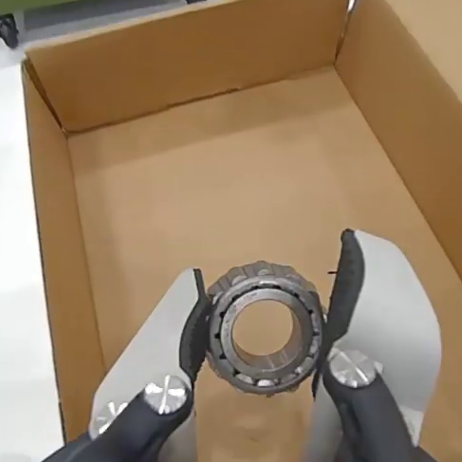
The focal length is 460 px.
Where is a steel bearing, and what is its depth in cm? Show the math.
Location: (259, 379)
Edge pixels: (264, 394), (268, 262)
Size in pixels = sqrt((268 - 264)^2 + (394 - 262)^2) = 132 px
Real size ≈ 3.5 cm
Distance = focal length * real size / size in pixels = 460 * 3.5 / 132 = 12.2 cm
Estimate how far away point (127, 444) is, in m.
0.079
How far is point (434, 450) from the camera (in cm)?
20.9
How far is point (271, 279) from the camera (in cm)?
12.1
